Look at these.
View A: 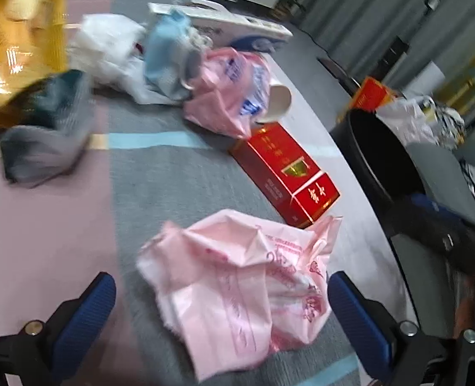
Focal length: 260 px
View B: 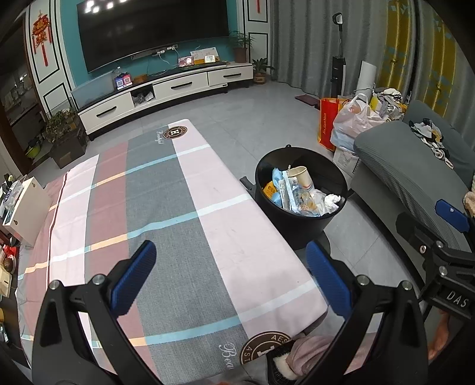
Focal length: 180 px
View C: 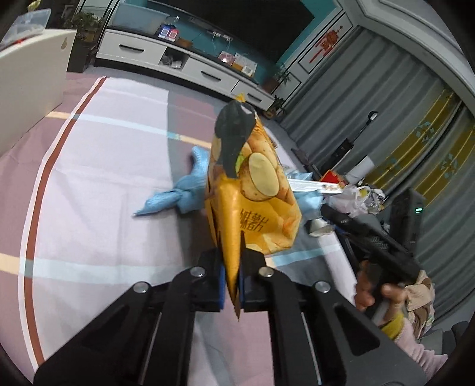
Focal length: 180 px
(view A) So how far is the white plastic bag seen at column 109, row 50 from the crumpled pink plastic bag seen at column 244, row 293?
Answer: Roughly 199 millimetres
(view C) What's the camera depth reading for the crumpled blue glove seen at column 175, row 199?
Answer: Roughly 171 millimetres
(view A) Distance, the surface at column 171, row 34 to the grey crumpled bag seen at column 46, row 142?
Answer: Roughly 126 millimetres
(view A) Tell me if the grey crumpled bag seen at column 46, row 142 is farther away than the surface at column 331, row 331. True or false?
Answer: False
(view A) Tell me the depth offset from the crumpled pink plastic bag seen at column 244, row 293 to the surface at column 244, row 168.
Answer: Roughly 100 millimetres
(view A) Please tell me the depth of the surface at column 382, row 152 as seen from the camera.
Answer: Roughly 471 millimetres
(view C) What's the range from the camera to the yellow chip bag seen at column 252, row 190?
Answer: Roughly 118 millimetres
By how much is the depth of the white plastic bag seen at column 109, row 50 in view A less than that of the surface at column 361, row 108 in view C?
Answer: 1511 millimetres
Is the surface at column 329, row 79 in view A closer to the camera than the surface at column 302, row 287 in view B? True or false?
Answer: False
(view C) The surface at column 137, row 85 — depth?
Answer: Roughly 311 millimetres
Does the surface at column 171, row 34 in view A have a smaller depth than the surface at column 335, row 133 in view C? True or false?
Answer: True
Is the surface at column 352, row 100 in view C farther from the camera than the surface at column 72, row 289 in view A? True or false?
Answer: True
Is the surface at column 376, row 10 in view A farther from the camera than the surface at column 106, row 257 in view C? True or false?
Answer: True
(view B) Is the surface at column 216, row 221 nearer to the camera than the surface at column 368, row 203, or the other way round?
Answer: The surface at column 216, row 221
